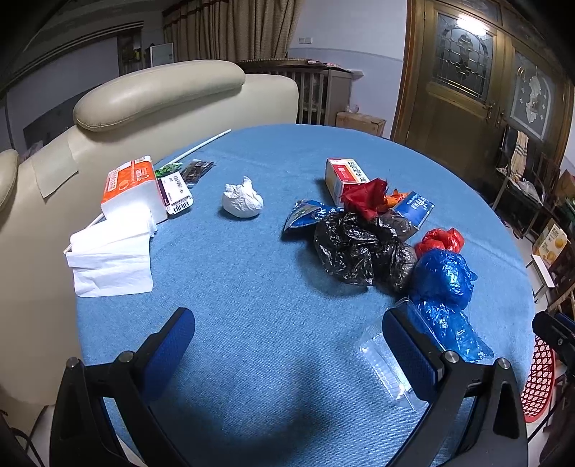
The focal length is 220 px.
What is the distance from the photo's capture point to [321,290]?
222 millimetres

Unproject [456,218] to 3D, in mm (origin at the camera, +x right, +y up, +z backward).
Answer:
(321, 51, -325)

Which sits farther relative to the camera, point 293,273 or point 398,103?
point 398,103

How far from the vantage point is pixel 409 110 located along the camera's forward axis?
1.827 meters

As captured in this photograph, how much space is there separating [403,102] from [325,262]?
101.34 inches

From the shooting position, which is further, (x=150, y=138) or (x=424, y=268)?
(x=150, y=138)

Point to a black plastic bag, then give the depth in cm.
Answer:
[359, 248], 21.0 cm

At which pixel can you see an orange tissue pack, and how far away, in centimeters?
[131, 189], 23.5 centimeters

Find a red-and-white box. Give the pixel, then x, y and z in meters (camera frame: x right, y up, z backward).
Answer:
(343, 176), at (0.082, 0.100, -0.300)

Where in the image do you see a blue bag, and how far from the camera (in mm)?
(444, 280), 158 mm

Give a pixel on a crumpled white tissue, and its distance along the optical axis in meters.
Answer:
[242,199], 0.275 meters

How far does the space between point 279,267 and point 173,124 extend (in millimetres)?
508

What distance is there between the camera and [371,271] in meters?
0.208

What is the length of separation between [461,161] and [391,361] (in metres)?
2.747

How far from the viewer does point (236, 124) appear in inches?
25.38

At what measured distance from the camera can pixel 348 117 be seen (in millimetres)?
1877

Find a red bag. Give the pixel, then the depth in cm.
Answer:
[440,241], 22.4 cm

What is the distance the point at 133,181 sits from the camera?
24.2 centimetres

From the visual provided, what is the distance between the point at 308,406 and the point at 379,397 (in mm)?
61

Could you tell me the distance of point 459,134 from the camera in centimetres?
164.1

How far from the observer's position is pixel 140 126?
391 millimetres

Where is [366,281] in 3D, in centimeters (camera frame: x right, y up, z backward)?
(7.7, -3.5, -20.4)

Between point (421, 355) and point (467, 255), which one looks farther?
point (467, 255)
